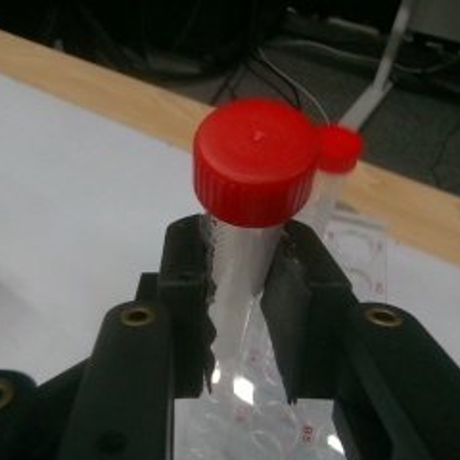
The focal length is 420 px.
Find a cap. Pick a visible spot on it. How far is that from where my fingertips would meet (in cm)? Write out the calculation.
Where the fingertips would meet: pixel (227, 253), depth ~ 11.2 cm
Cap: pixel (340, 140), depth ~ 16.8 cm
Ahead = object depth - fingertip depth = 16.8 - 11.2 = 5.6 cm
Right of the fingertips ~ 5.0 cm
Down from the fingertips ~ -4.2 cm
Total distance = sqrt(ahead**2 + right**2 + down**2) = sqrt(5.6**2 + 5.0**2 + (-4.2)**2) = 8.6 cm
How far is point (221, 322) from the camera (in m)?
0.10
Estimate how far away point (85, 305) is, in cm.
26.4
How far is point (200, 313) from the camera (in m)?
0.07
